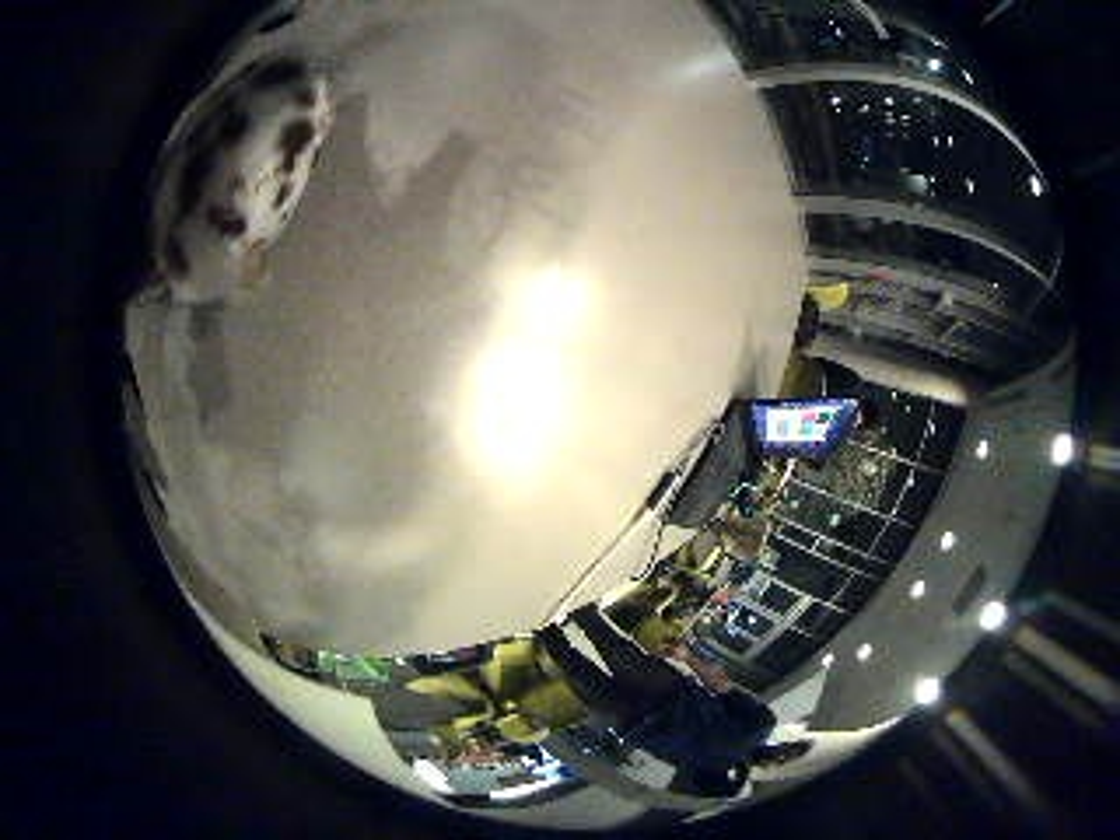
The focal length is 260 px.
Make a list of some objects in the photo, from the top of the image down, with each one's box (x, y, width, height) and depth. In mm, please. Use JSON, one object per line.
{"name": "yellow chair", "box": [805, 284, 45, 28], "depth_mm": 1633}
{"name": "computer monitor", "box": [749, 399, 109, 63], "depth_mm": 468}
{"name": "yellow chair", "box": [672, 532, 49, 46], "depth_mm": 2415}

